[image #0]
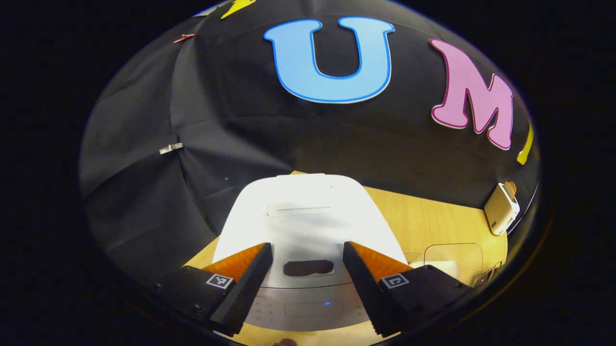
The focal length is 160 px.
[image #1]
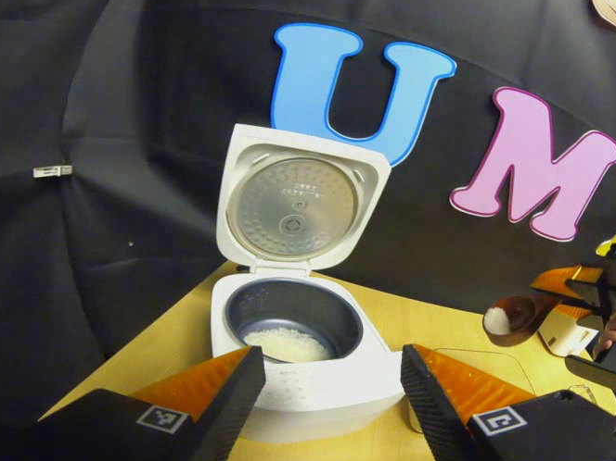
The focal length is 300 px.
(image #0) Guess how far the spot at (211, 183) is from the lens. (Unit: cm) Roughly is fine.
60

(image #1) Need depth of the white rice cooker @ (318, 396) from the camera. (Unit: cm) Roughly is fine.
25

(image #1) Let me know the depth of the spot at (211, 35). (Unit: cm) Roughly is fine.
47

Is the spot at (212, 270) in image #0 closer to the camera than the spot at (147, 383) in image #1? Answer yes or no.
yes

